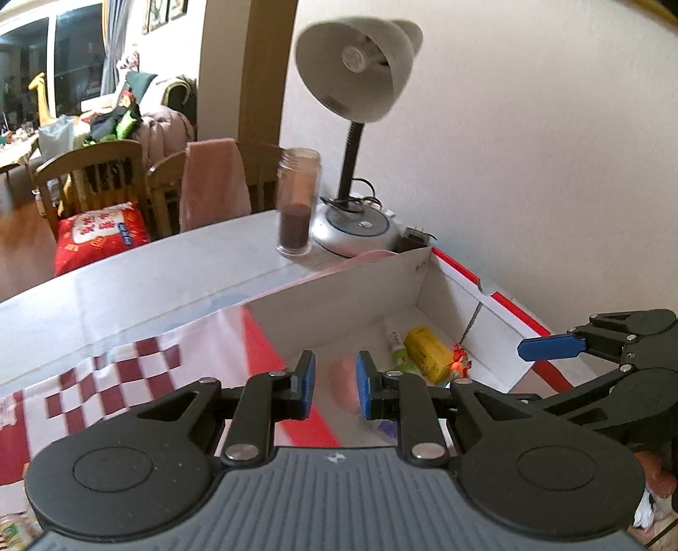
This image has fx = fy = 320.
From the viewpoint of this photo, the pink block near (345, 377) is 34.2cm away.
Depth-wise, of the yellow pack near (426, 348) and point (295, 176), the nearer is the yellow pack near (426, 348).
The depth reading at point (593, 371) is 43.1cm.
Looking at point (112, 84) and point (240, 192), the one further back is point (112, 84).
